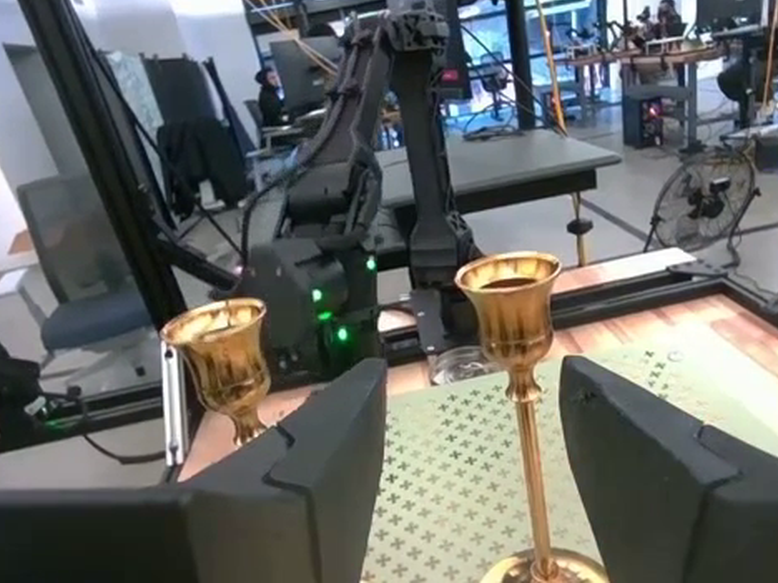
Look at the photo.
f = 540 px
What's the forward offset of the gold candle stick holder near (506, 281) from the fingertips along the tool axis?
6 cm along the approach axis.
Would you say the gold candle stick holder near (506, 281) is left or right of the gripper?
I'd say right.
